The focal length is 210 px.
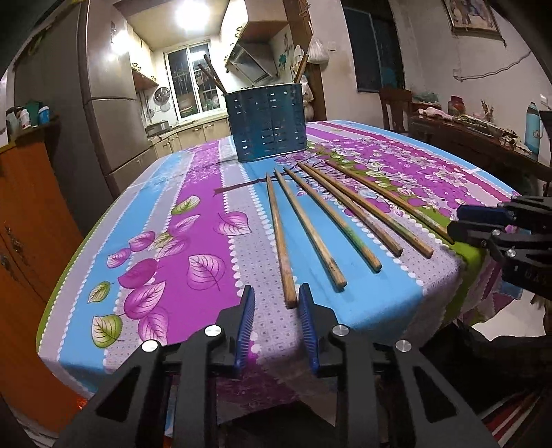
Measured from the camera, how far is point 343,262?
0.495ft

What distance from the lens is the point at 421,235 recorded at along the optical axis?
15.9 cm

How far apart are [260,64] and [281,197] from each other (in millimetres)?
2419

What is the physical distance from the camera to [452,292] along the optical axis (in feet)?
0.405

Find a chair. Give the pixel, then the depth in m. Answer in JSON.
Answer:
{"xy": [397, 107], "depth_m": 1.538}

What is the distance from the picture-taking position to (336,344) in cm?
6.8

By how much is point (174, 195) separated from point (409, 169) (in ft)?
1.267

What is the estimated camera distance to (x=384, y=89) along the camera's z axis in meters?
1.445

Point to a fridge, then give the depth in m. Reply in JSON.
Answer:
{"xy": [114, 114], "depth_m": 0.660}

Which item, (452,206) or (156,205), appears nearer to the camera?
(452,206)

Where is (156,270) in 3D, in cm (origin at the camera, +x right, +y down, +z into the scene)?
(-11.1, 3.3, 17.5)

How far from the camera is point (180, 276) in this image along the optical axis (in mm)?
164

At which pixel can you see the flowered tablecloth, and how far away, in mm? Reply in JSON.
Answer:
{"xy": [166, 241], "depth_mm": 211}

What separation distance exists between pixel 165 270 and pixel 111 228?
19.7 centimetres

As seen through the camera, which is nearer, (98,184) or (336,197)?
(336,197)

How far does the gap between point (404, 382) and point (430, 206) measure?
0.708 feet

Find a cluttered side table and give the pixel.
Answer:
[482,138]

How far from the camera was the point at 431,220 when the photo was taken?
16.7 cm

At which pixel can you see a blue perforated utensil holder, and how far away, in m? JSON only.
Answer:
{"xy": [267, 123], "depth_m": 0.357}

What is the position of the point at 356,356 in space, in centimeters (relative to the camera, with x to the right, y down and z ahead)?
(2.7, 4.0, 5.8)

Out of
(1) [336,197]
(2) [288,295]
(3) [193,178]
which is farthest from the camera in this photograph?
(3) [193,178]

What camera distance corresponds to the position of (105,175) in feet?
2.177
